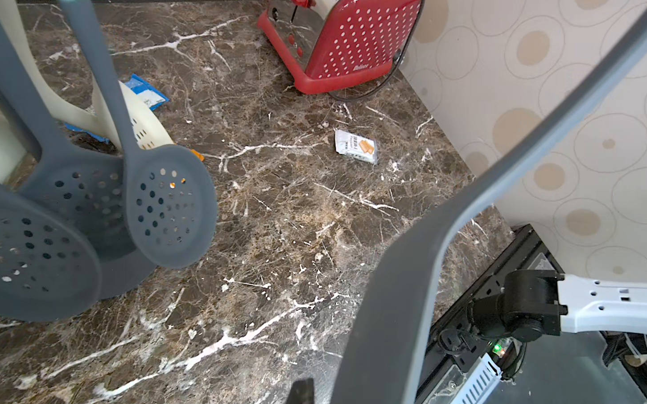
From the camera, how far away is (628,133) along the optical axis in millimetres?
546

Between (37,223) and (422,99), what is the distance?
81.9 cm

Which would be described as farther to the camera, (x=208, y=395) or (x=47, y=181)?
(x=208, y=395)

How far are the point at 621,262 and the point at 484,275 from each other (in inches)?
11.71

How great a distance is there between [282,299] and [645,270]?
716mm

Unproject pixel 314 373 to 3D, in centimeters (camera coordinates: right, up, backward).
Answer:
(-1.2, -21.5, -38.6)

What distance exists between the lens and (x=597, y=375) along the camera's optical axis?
583 mm

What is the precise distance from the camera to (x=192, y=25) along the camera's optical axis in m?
0.567

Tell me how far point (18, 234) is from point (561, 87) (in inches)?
32.12

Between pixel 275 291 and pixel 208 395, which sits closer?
pixel 208 395

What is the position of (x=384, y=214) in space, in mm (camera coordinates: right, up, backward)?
(112, -24, -552)

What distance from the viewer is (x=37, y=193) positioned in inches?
8.66

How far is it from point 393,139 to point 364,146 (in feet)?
0.325

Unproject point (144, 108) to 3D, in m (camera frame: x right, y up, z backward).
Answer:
(-0.187, 0.091, -0.322)

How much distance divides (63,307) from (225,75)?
42.5cm

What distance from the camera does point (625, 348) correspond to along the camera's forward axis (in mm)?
607

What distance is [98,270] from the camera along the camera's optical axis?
221 millimetres

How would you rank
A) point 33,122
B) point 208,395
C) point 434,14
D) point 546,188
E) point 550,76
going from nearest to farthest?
1. point 33,122
2. point 208,395
3. point 550,76
4. point 546,188
5. point 434,14

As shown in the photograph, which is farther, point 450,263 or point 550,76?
point 550,76

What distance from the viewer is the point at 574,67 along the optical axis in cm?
57.7

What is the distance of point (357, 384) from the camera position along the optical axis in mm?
71

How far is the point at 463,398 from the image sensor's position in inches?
17.70

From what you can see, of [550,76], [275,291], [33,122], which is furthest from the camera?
[550,76]
